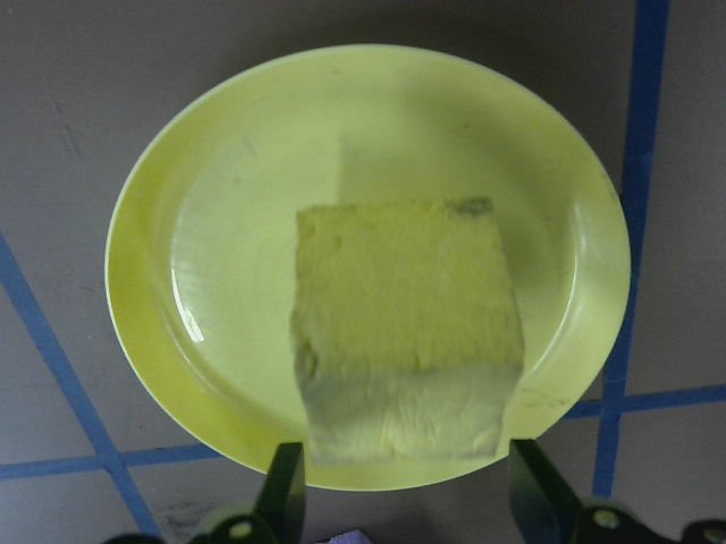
true width of the yellow block: 60 millimetres
depth of the yellow plate: 190 millimetres
